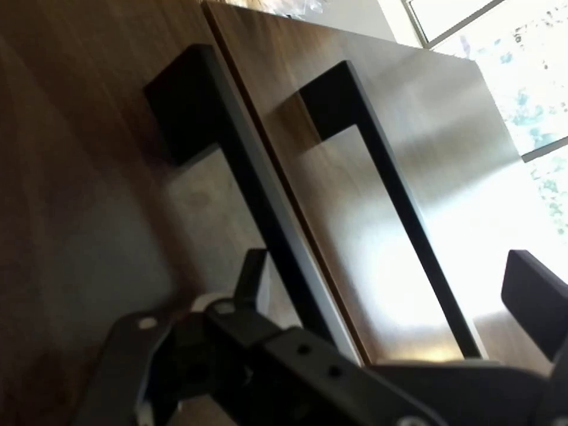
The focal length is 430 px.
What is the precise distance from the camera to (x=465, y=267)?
34.6 centimetres

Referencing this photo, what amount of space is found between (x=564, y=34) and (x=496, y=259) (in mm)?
2580

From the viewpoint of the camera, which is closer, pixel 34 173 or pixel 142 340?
pixel 142 340

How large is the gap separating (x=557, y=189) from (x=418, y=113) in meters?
2.689

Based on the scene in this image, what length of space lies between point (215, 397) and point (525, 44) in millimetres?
2932

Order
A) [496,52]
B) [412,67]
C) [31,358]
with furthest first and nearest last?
[496,52] → [412,67] → [31,358]

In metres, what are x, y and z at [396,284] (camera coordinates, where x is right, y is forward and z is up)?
(0.067, 0.255, -0.043)

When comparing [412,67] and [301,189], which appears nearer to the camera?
[301,189]

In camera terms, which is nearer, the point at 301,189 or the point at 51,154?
the point at 51,154

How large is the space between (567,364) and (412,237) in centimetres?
14.7

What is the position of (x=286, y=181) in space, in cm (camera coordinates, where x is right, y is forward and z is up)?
(0.1, 21.1, 1.5)

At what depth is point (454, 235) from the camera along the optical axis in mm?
351

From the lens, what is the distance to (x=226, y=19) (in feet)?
0.723

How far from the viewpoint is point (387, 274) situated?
25.0cm

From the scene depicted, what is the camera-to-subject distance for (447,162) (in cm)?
40.0

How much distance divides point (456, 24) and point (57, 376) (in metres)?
3.010

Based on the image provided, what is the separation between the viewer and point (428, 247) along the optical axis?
8.91 inches

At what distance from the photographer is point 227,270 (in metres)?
0.165

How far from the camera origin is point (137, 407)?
82 mm

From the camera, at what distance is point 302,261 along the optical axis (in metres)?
0.146

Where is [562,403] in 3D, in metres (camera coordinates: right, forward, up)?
(0.047, 0.071, -0.032)

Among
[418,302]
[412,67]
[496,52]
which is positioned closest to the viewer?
[418,302]
